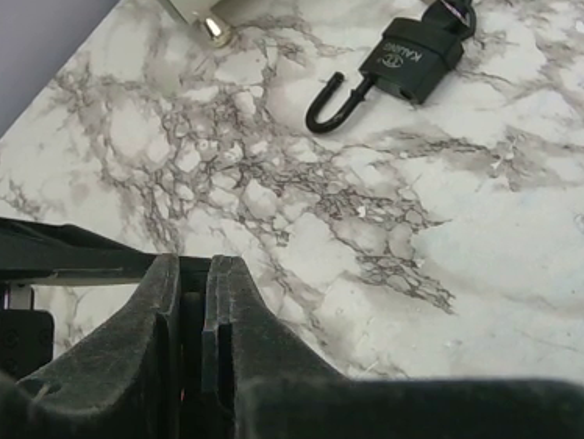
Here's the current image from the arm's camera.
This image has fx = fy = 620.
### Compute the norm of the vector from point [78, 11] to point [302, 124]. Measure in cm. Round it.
40

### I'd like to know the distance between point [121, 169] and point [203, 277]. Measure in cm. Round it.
45

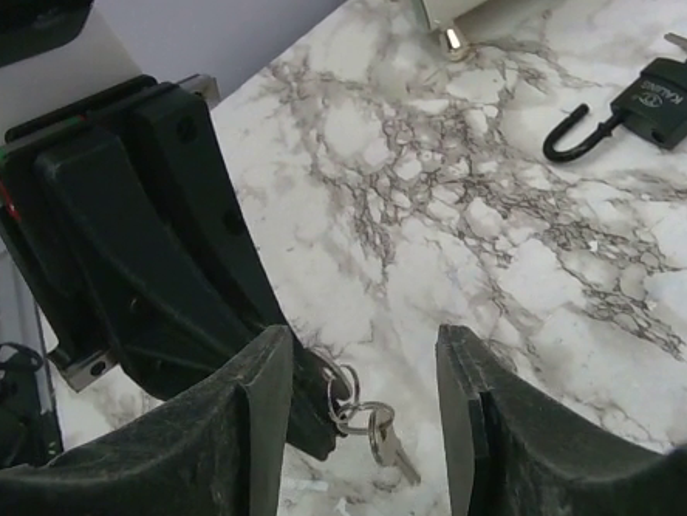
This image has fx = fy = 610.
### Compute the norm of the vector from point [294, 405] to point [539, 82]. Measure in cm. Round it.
38

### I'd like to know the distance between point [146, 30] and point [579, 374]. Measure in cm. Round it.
57

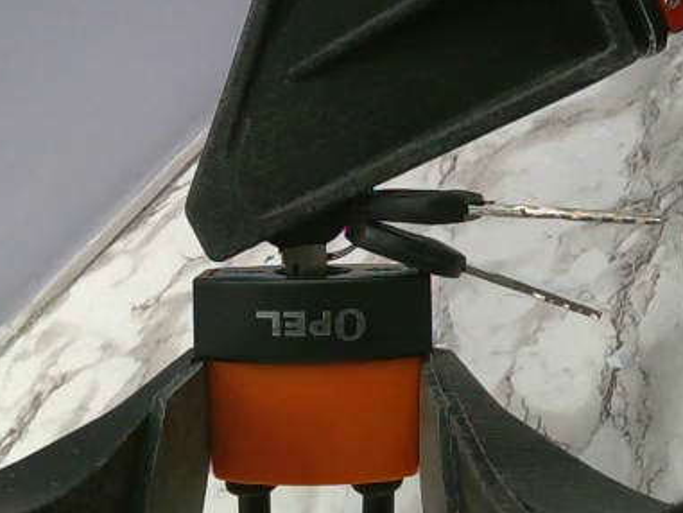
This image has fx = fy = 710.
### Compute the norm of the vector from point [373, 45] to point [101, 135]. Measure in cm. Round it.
51

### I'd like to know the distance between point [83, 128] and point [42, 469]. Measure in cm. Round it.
54

